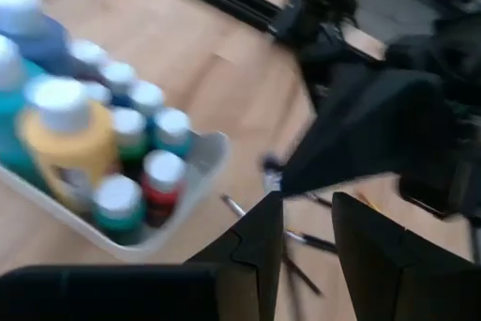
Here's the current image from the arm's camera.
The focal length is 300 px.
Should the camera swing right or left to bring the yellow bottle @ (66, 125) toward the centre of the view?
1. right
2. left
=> 2. left
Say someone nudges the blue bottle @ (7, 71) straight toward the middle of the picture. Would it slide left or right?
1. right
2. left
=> 1. right
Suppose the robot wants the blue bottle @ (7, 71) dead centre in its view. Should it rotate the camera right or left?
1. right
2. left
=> 2. left
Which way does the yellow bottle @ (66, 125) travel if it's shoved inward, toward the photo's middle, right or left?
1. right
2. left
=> 1. right
